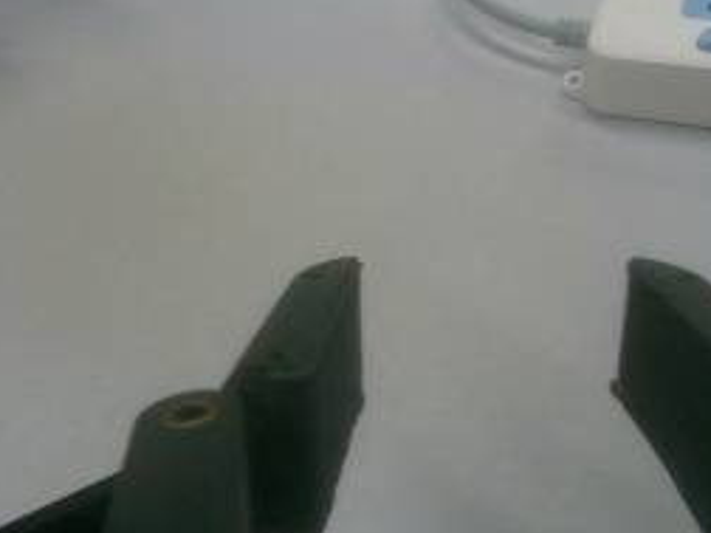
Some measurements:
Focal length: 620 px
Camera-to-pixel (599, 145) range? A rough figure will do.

I'd estimate 0.23 metres.

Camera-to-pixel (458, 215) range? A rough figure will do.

I'd estimate 0.22 metres.

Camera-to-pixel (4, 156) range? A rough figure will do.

I'd estimate 0.30 metres.

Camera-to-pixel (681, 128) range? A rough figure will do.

I'd estimate 0.23 metres.

